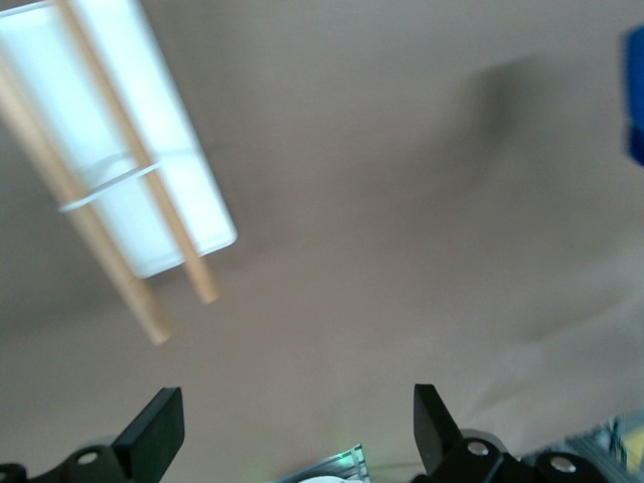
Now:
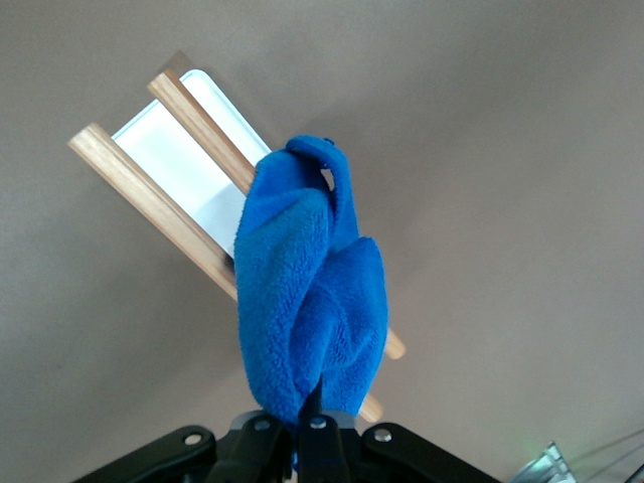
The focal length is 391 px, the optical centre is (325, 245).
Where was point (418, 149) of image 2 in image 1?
[316, 143]
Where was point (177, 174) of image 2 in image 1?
[84, 70]
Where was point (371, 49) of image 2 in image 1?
[301, 40]
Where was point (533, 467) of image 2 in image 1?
[337, 461]
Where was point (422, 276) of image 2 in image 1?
[285, 253]
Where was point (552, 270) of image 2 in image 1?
[405, 295]
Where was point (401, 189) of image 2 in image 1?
[290, 171]
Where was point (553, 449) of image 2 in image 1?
[359, 451]
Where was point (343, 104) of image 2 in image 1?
[261, 76]
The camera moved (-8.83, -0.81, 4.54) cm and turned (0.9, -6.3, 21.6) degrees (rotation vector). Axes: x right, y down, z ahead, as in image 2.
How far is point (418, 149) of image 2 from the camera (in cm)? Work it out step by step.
Match in image 1: (316, 143)
Lens distortion: small
Corrected for the turn = (316, 143) rotated by (-0.9, 6.3, -21.6) degrees = (322, 152)
Parallax in x = 322 - 418 = -96 px
Pixels from centre = 322 - 325 = -3 px
Depth = (focal length * move right - pixels from centre * move ahead) / parallax = (391 * (-8.83) - (-3) * 4.54) / (-96) = (-3452.53 - (-13.62)) / (-96) = -3438.91 / (-96) = 35.8 cm
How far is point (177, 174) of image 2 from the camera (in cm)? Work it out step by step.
Match in image 1: (84, 70)
Lens distortion: small
Corrected for the turn = (84, 70) rotated by (-0.9, 6.3, -21.6) degrees = (98, 174)
Parallax in x = 98 - 177 = -79 px
Pixels from centre = 98 - 325 = -227 px
Depth = (focal length * move right - pixels from centre * move ahead) / parallax = (391 * (-8.83) - (-227) * 4.54) / (-79) = (-3452.53 - (-1030.58)) / (-79) = -2421.95 / (-79) = 30.7 cm
